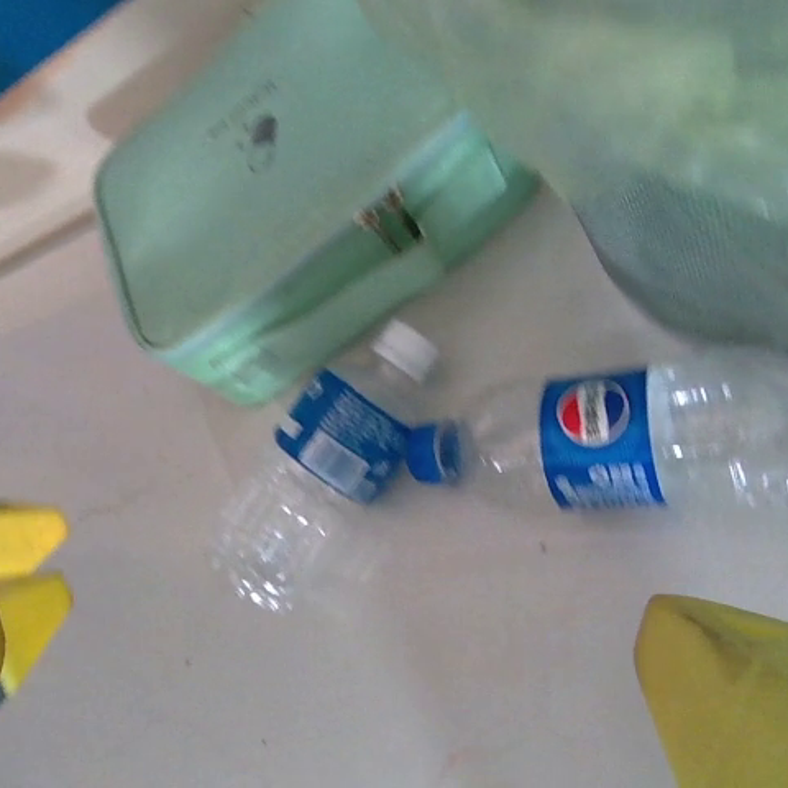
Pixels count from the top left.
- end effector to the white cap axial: 24.3 centimeters
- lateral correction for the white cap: Right
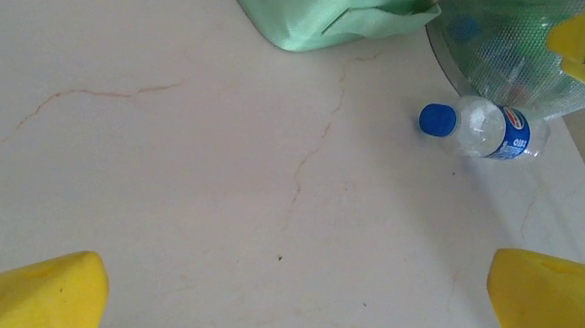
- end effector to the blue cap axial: 24.8 centimeters
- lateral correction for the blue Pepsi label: Right
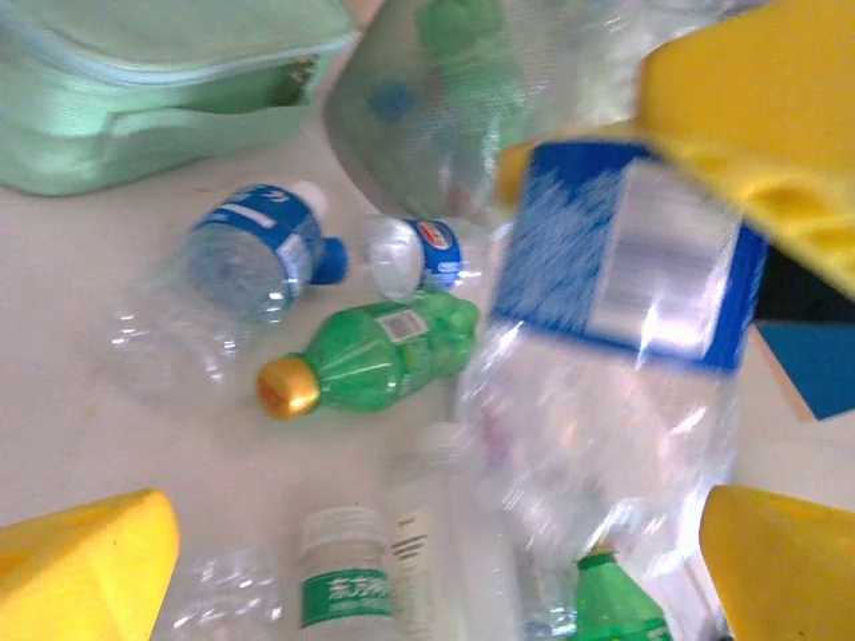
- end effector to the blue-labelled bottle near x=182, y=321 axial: 12.4 centimeters
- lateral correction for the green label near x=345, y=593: Left
